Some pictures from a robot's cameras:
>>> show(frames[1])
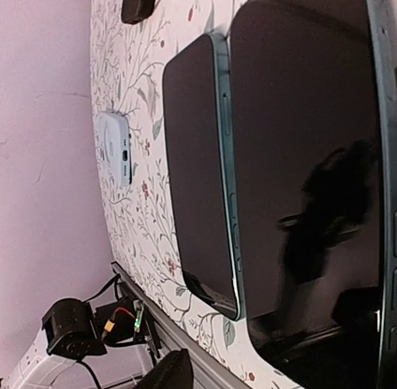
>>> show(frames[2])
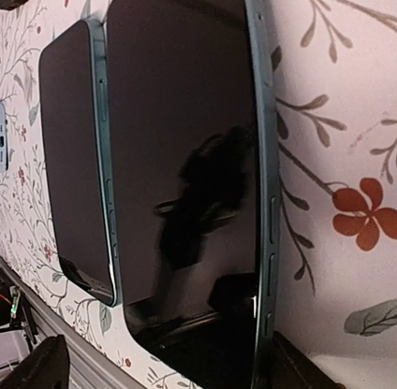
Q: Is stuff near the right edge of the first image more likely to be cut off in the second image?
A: No
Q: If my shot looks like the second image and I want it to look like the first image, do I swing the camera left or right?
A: Left
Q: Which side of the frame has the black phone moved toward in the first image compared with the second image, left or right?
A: Right
